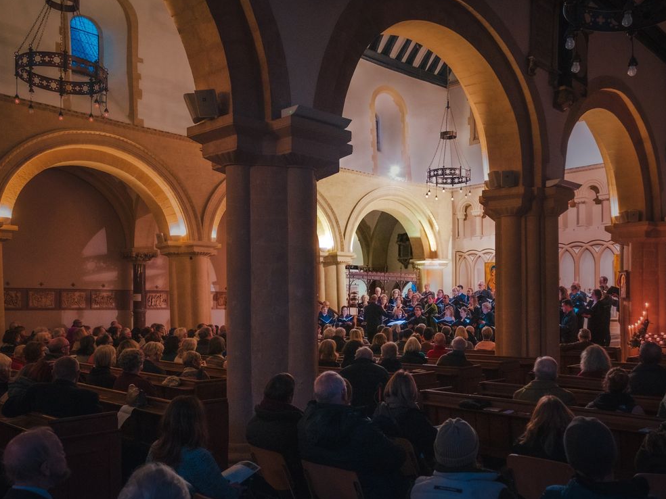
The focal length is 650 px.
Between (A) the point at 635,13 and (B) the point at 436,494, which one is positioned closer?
(B) the point at 436,494

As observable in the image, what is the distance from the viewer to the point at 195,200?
1590cm

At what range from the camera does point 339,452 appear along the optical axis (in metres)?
3.67

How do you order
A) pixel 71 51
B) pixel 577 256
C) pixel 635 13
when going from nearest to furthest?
pixel 635 13 → pixel 71 51 → pixel 577 256

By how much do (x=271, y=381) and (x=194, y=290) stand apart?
475 inches

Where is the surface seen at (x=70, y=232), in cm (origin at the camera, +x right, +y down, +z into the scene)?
(-705, -45, 1766)

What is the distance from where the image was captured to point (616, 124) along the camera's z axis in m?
12.2

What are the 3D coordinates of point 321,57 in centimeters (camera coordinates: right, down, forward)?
(-12, -190, 638)

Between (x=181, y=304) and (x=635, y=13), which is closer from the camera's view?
(x=635, y=13)

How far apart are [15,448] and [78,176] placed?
54.3 ft

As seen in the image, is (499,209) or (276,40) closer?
(276,40)

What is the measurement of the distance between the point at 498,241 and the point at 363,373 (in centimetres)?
475

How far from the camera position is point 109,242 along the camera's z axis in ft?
60.7

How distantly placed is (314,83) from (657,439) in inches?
174

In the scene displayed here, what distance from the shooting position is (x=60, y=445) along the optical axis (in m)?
2.67

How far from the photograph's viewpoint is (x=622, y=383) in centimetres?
470

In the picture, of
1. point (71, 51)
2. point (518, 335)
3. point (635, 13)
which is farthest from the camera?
point (71, 51)

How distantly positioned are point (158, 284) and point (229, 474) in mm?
16404

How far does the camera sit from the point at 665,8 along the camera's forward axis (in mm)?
7761

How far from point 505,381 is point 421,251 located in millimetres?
16114

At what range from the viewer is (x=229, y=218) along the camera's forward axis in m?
5.99

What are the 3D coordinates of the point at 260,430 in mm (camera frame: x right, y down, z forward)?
(-458, 1153, 4163)

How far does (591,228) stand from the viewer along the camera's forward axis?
2051 centimetres
